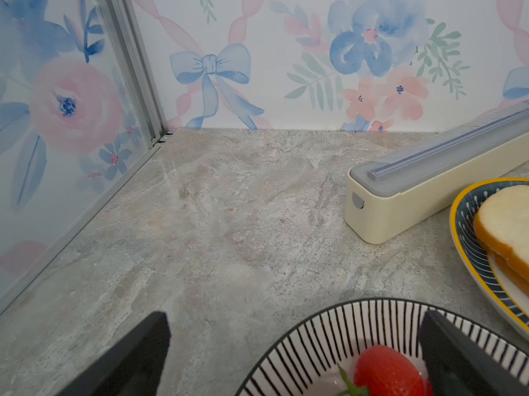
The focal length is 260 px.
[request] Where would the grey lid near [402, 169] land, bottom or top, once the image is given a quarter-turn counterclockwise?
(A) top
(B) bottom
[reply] (A)
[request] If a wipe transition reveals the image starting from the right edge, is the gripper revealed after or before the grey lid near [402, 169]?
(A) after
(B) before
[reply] (A)
